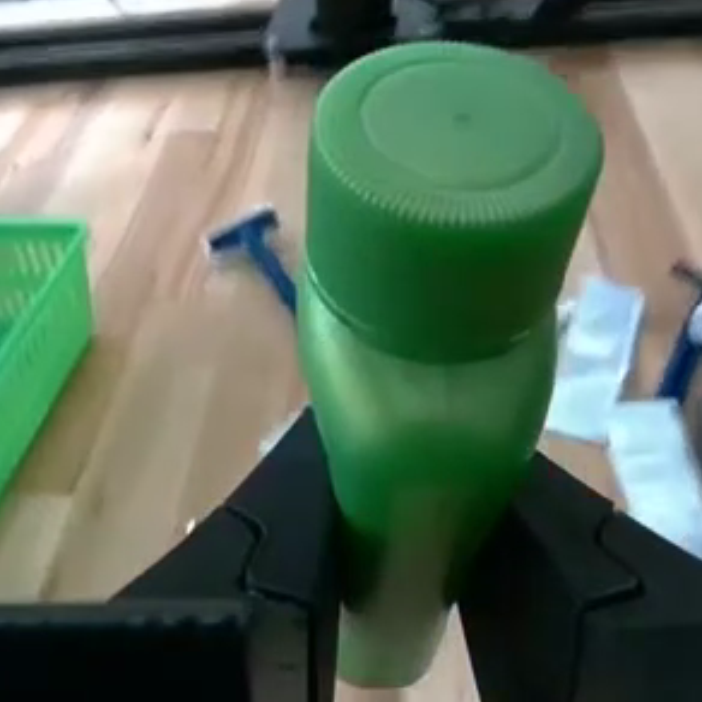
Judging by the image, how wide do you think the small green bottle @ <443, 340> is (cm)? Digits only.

2.3

